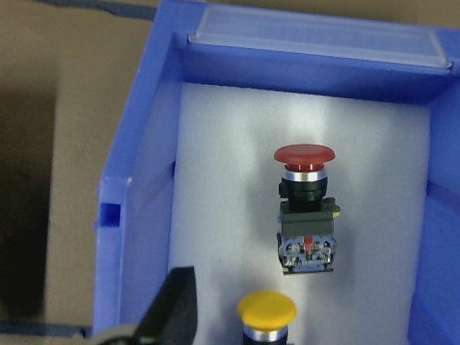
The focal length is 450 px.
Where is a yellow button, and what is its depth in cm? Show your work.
Position in the image: (266, 311)
Edges: (237, 311), (295, 311)
Apparent size = 295 - 237 = 58 px
Real size ≈ 3.8 cm
Depth = focal length * real size / apparent size = 450 * 3.8 / 58 = 29.5 cm
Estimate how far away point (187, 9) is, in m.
0.282
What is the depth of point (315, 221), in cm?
29.0
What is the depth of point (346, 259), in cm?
32.6
